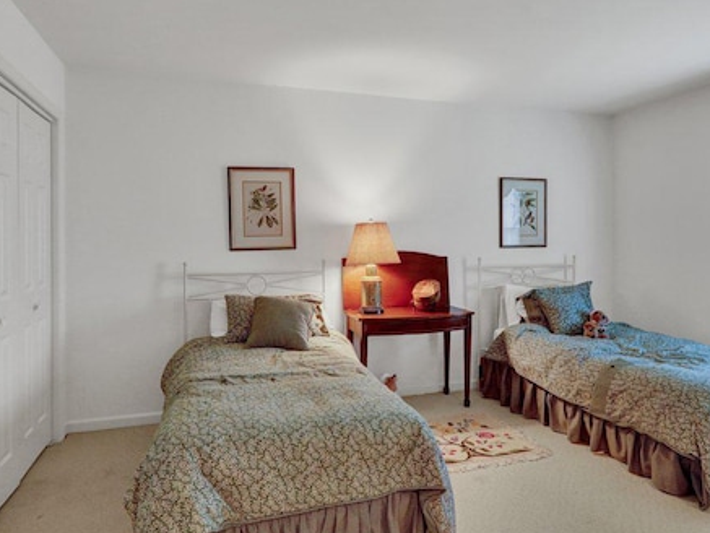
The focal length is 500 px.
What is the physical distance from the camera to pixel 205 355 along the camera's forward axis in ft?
10.2

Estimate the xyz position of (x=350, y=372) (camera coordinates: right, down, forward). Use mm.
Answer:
(-20, 578, 2754)

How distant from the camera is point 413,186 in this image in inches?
169

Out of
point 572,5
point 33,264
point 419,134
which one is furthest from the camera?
point 419,134

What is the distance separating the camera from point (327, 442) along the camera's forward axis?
6.65ft

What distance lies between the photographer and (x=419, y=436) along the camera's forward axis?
2100 mm

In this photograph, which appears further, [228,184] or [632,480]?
[228,184]

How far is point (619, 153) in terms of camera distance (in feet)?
15.6

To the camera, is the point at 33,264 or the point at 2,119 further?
the point at 33,264

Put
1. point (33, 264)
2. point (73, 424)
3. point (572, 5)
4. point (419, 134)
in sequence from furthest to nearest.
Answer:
point (419, 134)
point (73, 424)
point (33, 264)
point (572, 5)

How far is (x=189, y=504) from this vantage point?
180 cm

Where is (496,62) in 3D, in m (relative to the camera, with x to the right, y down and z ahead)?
(0.98, -1.41, 3.35)

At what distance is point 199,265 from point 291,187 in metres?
0.92

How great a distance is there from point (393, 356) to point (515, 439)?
4.08 ft

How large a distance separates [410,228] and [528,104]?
1.61m

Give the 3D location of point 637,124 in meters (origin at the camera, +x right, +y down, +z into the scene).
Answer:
(2.66, -1.33, 4.51)

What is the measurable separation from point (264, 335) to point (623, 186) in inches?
147

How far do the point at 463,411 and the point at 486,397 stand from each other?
45 centimetres

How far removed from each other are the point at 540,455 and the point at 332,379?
1.47 meters

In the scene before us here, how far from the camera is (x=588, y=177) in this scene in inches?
188

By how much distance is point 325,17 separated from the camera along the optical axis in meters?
2.70

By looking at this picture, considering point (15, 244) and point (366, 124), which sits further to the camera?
point (366, 124)

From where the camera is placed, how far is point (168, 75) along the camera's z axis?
366 cm
